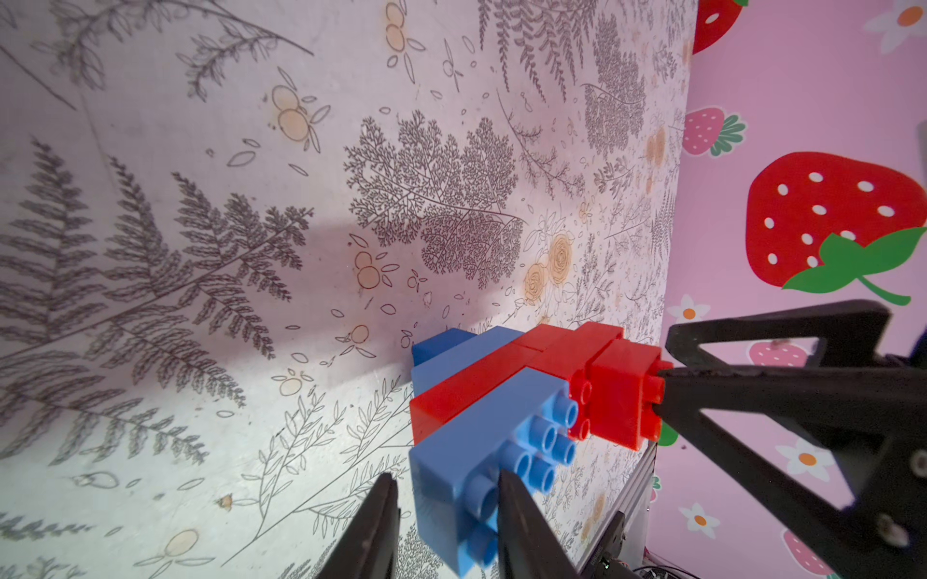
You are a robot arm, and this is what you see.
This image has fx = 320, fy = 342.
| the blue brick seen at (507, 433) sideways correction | right: 1.6 centimeters |
